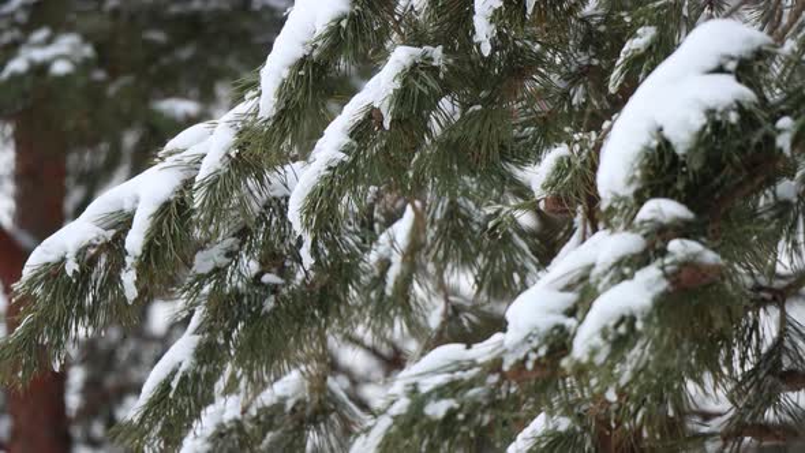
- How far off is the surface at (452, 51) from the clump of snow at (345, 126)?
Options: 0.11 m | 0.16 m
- 0.16 m
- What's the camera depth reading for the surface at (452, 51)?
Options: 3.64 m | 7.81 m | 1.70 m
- 1.70 m
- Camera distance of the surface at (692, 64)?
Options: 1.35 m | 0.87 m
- 1.35 m
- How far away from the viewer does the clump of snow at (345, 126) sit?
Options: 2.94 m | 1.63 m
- 1.63 m
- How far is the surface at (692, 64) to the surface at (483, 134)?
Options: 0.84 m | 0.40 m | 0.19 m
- 0.40 m
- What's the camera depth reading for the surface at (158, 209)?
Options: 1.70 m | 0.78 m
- 1.70 m
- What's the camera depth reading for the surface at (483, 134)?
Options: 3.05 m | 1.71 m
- 1.71 m
